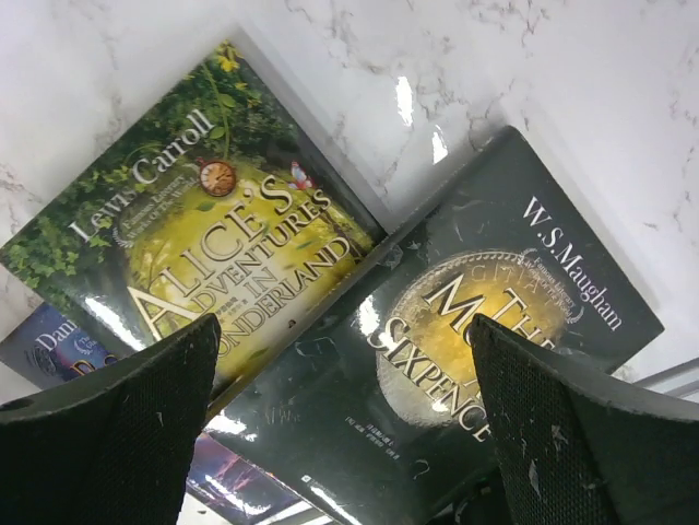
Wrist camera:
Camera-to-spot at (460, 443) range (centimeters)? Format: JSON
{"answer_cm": 24.1}

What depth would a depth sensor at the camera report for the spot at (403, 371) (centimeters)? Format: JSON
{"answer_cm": 22.2}

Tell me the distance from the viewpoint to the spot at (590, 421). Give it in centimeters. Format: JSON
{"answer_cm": 7.5}

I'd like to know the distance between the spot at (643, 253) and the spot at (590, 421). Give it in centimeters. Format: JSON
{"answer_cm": 20.0}

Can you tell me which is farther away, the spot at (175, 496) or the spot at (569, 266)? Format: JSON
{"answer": "spot at (569, 266)"}

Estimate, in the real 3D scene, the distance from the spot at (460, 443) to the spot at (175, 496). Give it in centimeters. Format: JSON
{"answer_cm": 17.5}

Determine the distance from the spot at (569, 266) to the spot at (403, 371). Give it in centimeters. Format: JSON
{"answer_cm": 9.9}

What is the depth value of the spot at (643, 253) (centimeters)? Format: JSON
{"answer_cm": 23.2}

